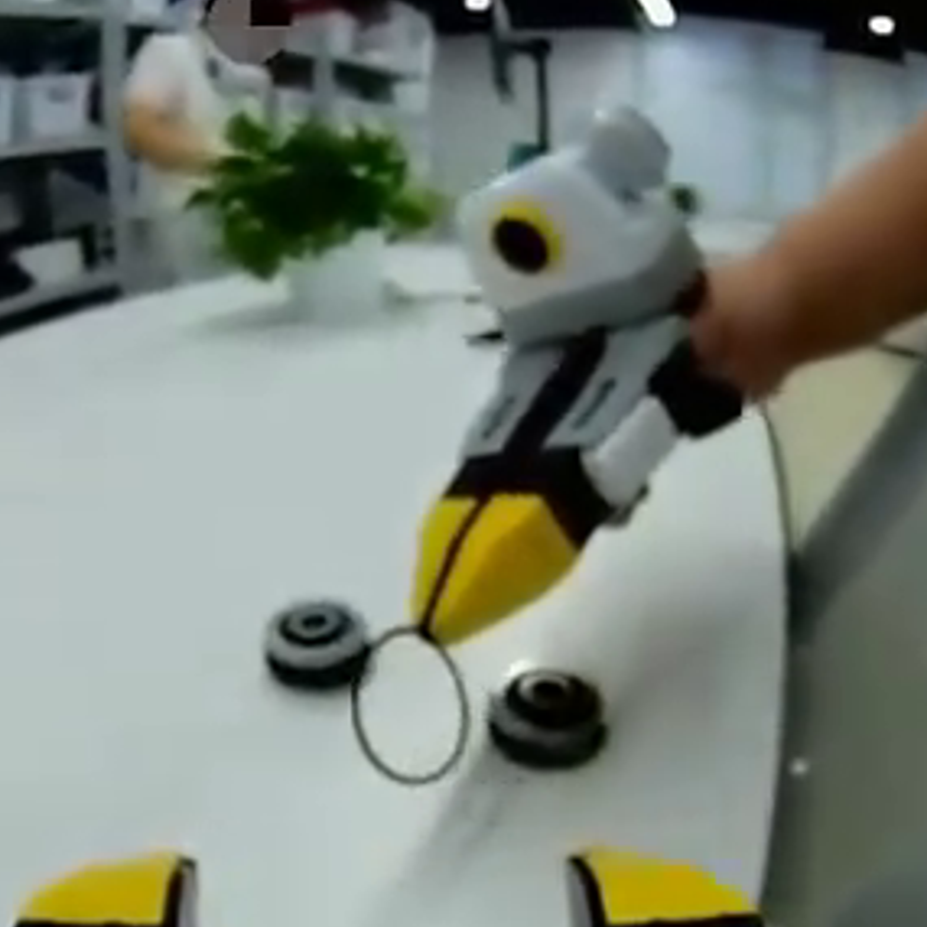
Query: Find the depth of the small metal wheel located at (320, 642).
A: 509 mm B: 956 mm C: 271 mm D: 1795 mm
Result: C
Query: Ignore everything else; how wide is the small metal wheel located at (320, 642)?
A: 41 mm B: 22 mm C: 77 mm D: 145 mm
Result: A
